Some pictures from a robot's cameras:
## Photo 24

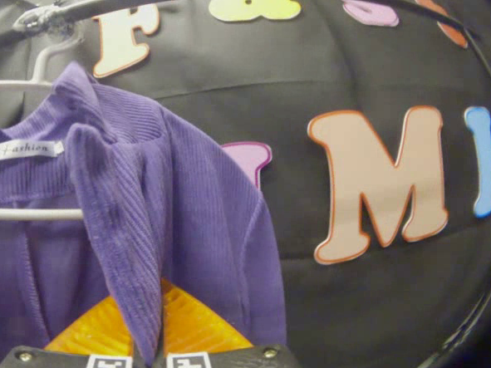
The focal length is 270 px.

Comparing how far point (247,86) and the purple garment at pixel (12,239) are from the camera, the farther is point (247,86).
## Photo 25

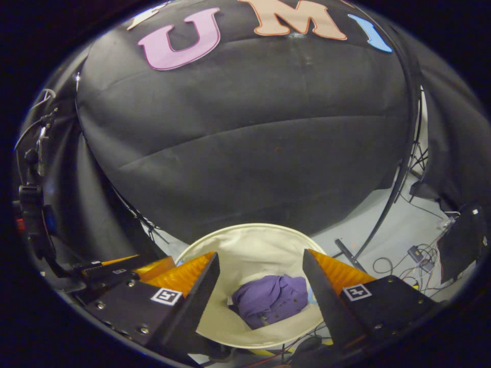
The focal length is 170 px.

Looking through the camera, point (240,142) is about 47.4 centimeters away.
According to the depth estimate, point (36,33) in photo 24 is 12.2 centimeters from the camera.
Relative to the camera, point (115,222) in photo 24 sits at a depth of 10.2 centimeters.
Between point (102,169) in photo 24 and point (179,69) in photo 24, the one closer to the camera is point (102,169) in photo 24.
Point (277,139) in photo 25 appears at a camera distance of 46.9 centimeters.
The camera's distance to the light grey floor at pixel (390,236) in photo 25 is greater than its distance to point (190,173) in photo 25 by 20.6 centimeters.
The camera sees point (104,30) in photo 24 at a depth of 54.2 centimeters.
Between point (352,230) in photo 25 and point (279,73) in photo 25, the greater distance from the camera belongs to point (352,230) in photo 25.
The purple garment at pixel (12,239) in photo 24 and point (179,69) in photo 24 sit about 52.3 centimeters from each other.
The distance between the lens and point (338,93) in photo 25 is 37.0 centimeters.
